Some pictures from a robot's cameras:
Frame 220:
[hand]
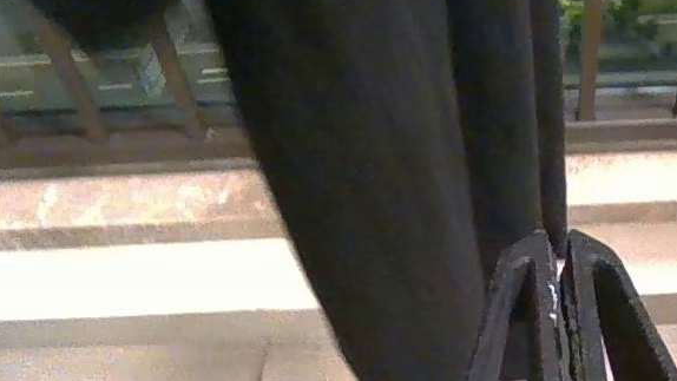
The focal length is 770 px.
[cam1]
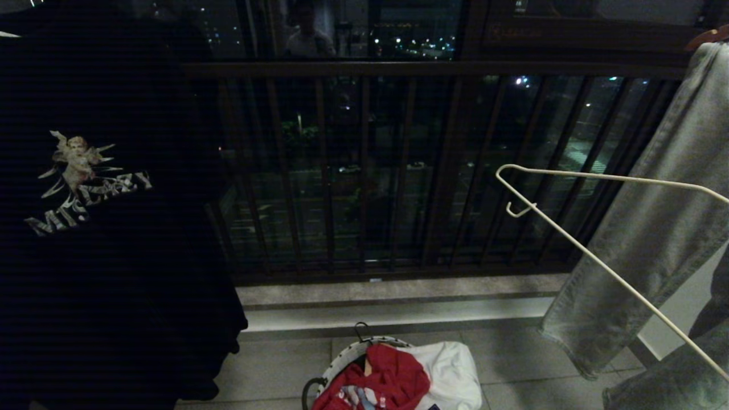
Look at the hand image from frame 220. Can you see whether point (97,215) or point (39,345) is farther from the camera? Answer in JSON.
{"answer": "point (39,345)"}
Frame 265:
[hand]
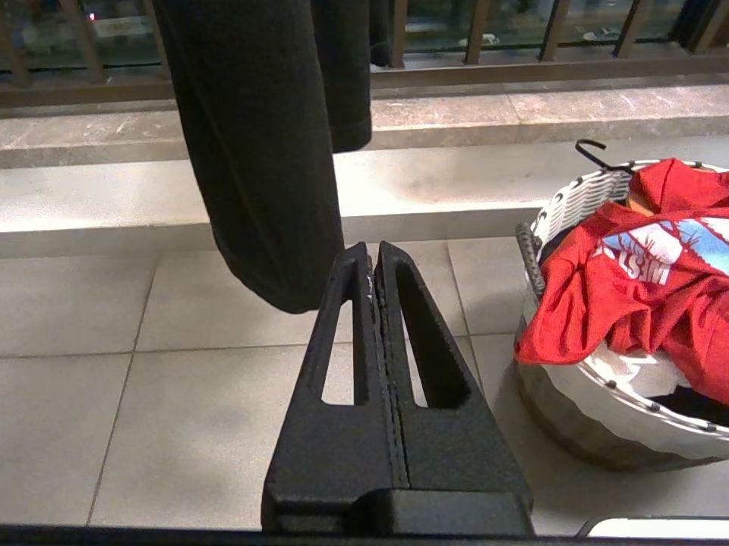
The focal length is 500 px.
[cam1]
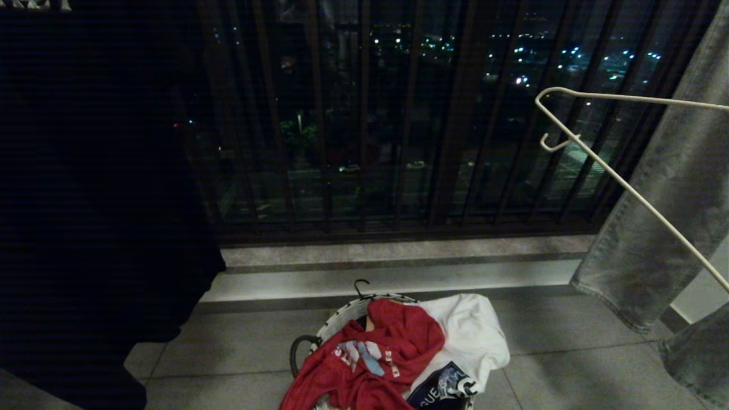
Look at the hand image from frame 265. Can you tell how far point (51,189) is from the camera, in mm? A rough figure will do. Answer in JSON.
{"answer_mm": 871}
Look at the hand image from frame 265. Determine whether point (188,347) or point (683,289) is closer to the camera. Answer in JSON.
{"answer": "point (683,289)"}
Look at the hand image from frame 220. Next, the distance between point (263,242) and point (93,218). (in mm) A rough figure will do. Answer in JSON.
{"answer_mm": 207}
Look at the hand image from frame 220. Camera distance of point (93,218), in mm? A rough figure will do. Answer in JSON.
{"answer_mm": 1044}
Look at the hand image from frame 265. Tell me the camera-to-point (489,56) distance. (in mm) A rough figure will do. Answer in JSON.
{"answer_mm": 861}
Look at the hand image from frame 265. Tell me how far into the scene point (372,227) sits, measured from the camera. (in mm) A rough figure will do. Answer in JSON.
{"answer_mm": 960}
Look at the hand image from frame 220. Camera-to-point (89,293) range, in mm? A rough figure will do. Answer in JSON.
{"answer_mm": 1189}
